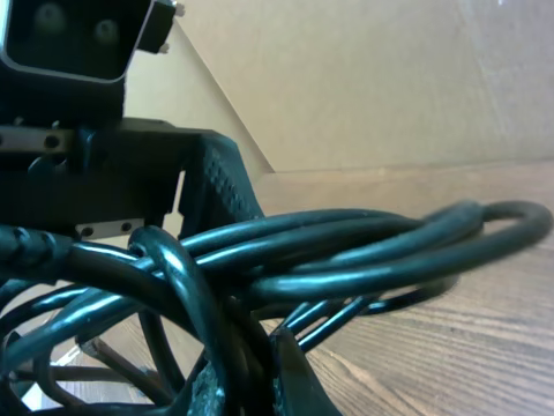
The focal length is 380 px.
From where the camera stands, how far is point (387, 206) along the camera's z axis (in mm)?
645

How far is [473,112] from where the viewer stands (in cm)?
55.1

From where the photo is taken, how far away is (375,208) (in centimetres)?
66.3

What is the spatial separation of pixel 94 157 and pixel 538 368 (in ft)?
1.251

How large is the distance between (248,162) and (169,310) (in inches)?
42.94

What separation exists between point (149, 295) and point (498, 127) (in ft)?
1.936

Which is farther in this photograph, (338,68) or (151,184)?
(338,68)

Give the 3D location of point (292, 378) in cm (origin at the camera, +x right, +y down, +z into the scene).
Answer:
(0.3, 3.0, 6.6)

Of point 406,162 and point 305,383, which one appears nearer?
point 305,383

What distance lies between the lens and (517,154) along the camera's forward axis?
547mm

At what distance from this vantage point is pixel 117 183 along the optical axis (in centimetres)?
15.6

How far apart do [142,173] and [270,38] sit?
669 millimetres

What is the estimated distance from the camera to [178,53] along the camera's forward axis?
1.040m

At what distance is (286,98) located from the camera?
0.841 meters

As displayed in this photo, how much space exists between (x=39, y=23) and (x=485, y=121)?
0.578 metres

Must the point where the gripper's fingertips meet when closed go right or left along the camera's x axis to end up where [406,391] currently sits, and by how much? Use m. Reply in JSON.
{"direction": "right", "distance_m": 0.132}

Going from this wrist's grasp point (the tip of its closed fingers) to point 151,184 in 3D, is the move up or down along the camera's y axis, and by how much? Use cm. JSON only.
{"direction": "up", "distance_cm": 4.5}

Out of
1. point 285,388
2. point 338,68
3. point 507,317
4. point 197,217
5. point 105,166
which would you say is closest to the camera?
point 285,388

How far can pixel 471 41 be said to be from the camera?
48.6cm

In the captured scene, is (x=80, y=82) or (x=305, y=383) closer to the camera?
(x=305, y=383)

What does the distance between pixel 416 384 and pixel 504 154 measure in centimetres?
37.2

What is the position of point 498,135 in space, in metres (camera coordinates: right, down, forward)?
(0.319, -0.104, 0.548)

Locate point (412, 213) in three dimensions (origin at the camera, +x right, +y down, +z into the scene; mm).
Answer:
(211, 8, 592)

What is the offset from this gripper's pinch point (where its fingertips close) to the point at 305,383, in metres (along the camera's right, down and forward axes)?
(0.008, -0.004, -0.030)

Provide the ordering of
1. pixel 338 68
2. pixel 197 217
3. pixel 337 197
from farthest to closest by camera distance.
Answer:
pixel 337 197 > pixel 338 68 > pixel 197 217

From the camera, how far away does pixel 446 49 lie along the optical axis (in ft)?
1.690

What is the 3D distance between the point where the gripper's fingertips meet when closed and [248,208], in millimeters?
71
